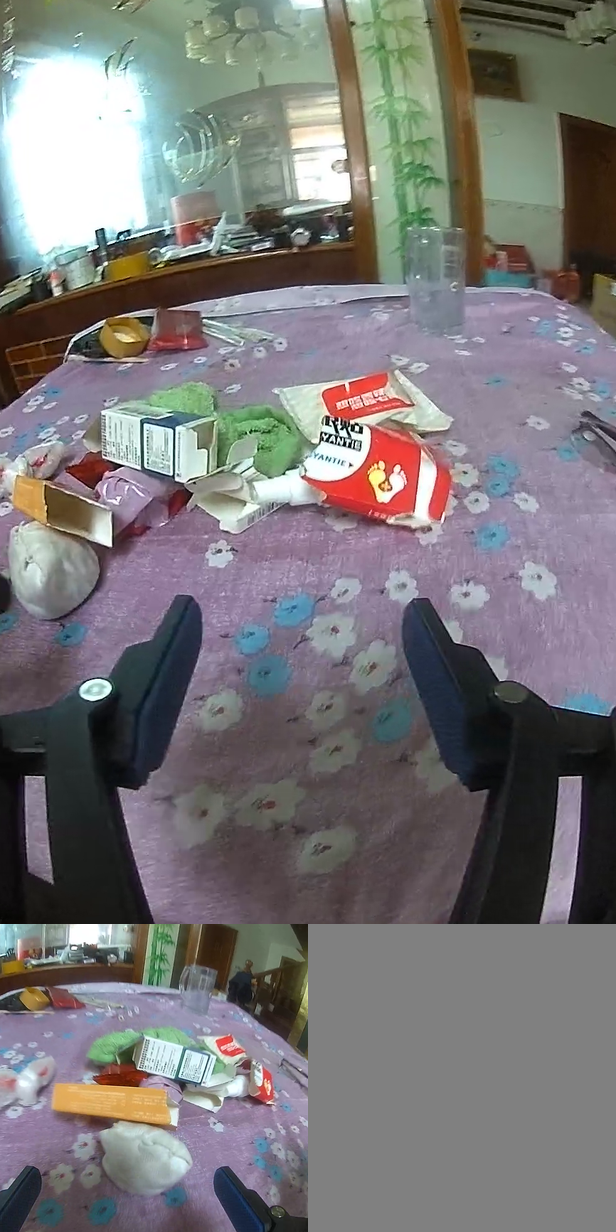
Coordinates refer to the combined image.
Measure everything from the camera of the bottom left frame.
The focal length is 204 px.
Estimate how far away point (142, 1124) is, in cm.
14.7
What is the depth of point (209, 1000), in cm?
52.1
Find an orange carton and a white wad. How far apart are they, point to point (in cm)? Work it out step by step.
Orange carton: at (111, 1104), depth ≈ 15.2 cm
White wad: at (146, 1160), depth ≈ 13.0 cm
Offset in the image plane ≈ 4.4 cm
Depth offset = 15.2 − 13.0 = 2.2 cm
Total distance = √(offset in the image plane² + depth offset²) = √(4.4² + 2.2²) = 4.9 cm
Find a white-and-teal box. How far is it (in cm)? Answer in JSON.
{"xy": [176, 1061], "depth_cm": 19.3}
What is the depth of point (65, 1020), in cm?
40.1
